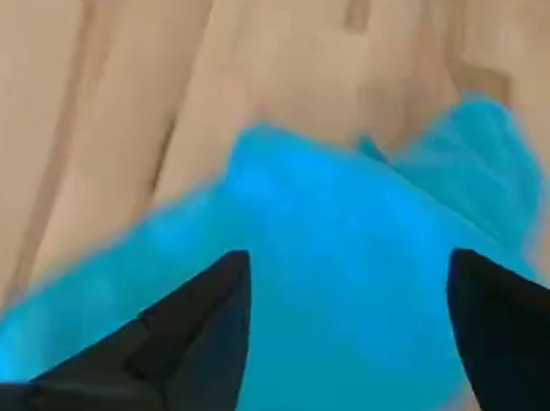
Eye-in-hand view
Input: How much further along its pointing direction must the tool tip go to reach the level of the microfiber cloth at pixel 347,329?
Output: 8.7 cm
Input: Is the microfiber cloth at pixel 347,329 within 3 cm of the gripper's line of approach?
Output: nope
